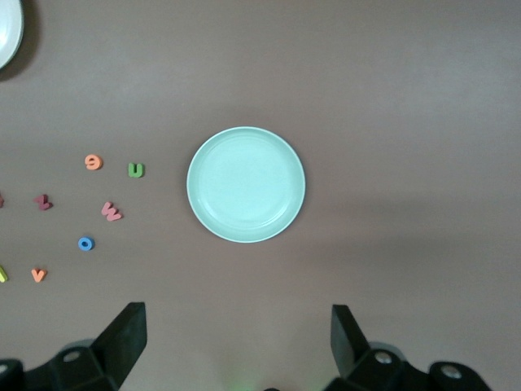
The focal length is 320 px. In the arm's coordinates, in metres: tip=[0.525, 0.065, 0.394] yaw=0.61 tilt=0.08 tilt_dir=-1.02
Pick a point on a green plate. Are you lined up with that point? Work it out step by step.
Green plate: pixel (245, 184)
Where the gripper would land: (255, 187)
Offset right in the picture ≈ -0.017 m
Offset up in the picture ≈ 0.005 m
Picture right, in the arm's axes = (cos(yaw), sin(yaw)) = (cos(0.61), sin(0.61)) = (0.820, 0.573)
Picture up, in the arm's axes = (-sin(yaw), cos(yaw)) = (-0.573, 0.820)
Move = offset right * picture right + offset up * picture up = -0.017 * (0.820, 0.573) + 0.005 * (-0.573, 0.820) = (-0.017, -0.006) m
New position = tip + move = (0.525, 0.065) + (-0.017, -0.006) = (0.508, 0.059) m
Distance to move = sqrt((-0.017)^2 + (-0.006)^2) = 0.018 m
Lined up (within 0.02 m)? 0.018 < 0.02, so yes
